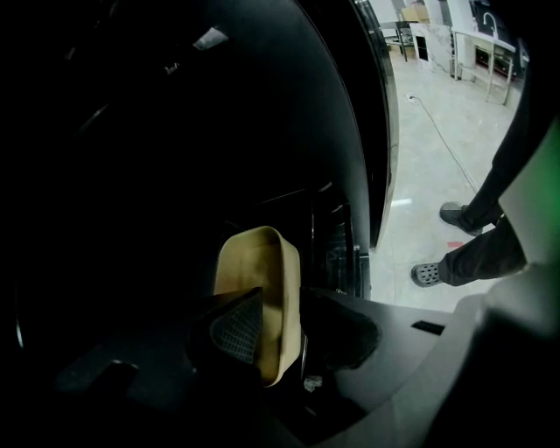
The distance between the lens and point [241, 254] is 0.149 metres.
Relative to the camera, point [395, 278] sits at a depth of 0.550 metres.
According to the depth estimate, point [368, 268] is 0.608 metres from the camera.
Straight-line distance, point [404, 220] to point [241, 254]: 0.923 metres.
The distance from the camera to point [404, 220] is 0.626 metres.
